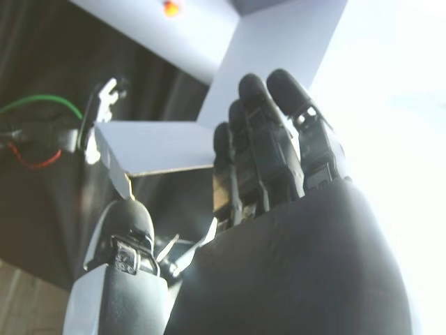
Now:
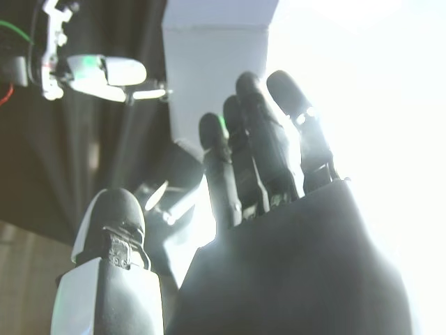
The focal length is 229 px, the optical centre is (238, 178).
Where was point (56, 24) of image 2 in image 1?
[105, 105]
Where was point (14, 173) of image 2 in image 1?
[30, 219]
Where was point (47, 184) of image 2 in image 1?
[59, 231]
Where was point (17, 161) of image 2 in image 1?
[35, 208]
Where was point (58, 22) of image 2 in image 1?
[106, 104]
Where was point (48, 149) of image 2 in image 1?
[66, 198]
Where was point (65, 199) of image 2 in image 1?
[74, 246]
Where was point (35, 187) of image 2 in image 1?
[47, 233]
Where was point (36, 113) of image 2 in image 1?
[61, 165]
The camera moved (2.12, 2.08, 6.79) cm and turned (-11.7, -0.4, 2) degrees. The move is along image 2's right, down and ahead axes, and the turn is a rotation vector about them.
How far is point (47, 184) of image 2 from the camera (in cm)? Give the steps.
Match in image 1: (59, 231)
Lens distortion: small
Without the rotation = (59, 231) rotated by (11.7, 0.4, -2) degrees = (68, 189)
Parallax in x = 68 − 47 = 21 px
Pixels from centre = 68 − 238 = -170 px
Depth = (focal length × move right − pixels from centre × move ahead) / parallax = (229 × 2.12 − (-170) × 6.79) / 21 = (485.48 − (-1154.3)) / 21 = 1639.78 / 21 = 78.1 cm
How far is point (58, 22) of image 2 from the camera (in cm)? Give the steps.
Match in image 1: (106, 104)
Lens distortion: too large to triangulate
Estimated depth ≈ 34.4 cm
